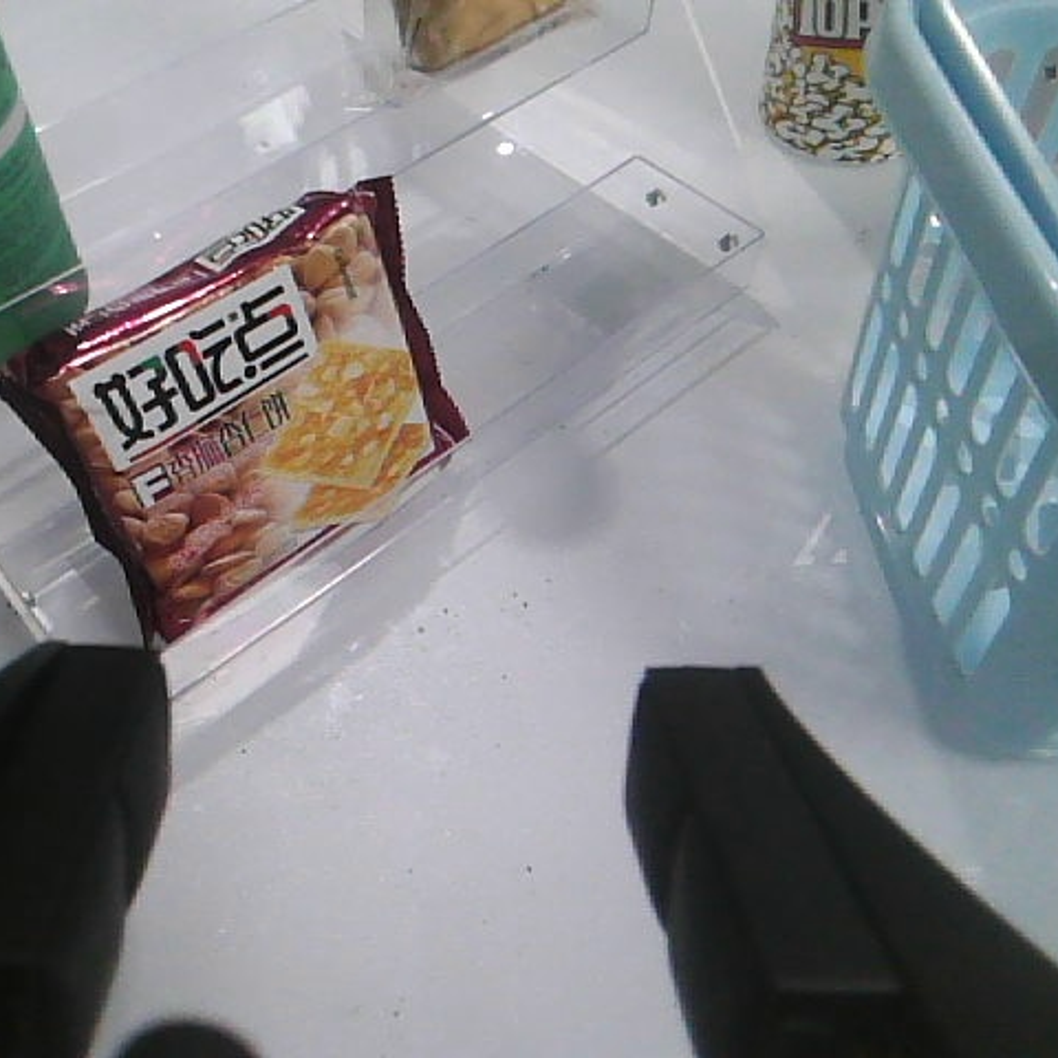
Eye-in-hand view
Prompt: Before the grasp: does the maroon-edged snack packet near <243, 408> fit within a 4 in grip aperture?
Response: Nope.

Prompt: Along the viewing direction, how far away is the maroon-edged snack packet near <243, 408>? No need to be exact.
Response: 36 cm.

